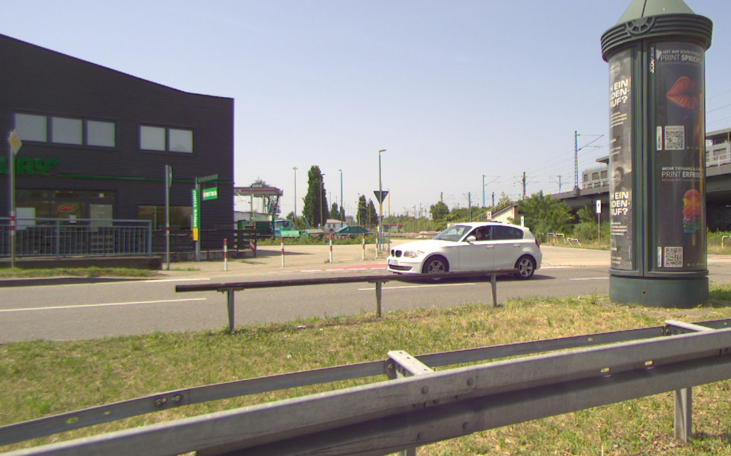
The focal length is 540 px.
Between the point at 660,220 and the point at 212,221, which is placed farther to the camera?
the point at 212,221

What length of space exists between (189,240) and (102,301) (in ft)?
46.8

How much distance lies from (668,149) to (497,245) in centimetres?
592

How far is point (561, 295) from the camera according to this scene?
9.02 m

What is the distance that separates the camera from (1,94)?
22584mm

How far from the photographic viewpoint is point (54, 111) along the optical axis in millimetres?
23599

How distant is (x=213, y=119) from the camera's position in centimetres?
2687

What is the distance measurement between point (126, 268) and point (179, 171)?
13239mm

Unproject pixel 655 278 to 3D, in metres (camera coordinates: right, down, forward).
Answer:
(4.46, 0.75, 7.90)

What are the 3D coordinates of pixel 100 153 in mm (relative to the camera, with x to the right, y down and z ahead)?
(-11005, -3018, 24446)

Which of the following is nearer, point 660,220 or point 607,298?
point 660,220

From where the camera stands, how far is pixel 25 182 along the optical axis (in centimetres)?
2311

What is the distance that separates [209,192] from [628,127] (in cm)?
1704

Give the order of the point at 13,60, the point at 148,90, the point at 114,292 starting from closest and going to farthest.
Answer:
the point at 114,292 → the point at 13,60 → the point at 148,90

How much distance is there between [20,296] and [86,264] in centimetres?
579

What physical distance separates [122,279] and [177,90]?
15.7 meters

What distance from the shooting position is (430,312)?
7.66m

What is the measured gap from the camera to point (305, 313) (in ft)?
25.6

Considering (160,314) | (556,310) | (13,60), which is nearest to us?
(556,310)

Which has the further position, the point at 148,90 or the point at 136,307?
the point at 148,90

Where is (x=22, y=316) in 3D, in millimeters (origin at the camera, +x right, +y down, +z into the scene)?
(-4587, 1150, 8027)

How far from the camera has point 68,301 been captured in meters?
9.50

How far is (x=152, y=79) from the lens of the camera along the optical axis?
83.9ft
